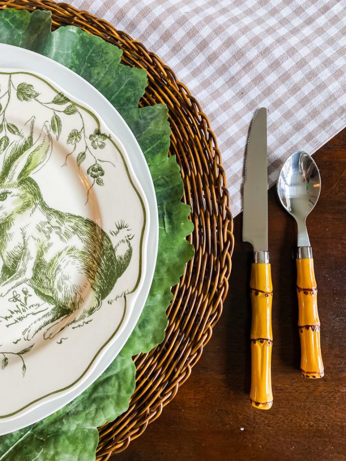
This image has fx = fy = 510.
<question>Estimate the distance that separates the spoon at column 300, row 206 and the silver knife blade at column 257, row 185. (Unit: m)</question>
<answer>My estimate is 0.038 meters.</answer>
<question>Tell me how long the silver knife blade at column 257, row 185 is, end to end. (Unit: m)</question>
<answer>Estimated 0.107 meters.</answer>
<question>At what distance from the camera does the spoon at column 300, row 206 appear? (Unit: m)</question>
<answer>Looks like 0.388 meters.</answer>
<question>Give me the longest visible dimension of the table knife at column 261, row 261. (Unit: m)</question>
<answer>It comes to about 0.222 meters.</answer>
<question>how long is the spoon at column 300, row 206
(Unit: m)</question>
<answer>It comes to about 0.171 meters.</answer>
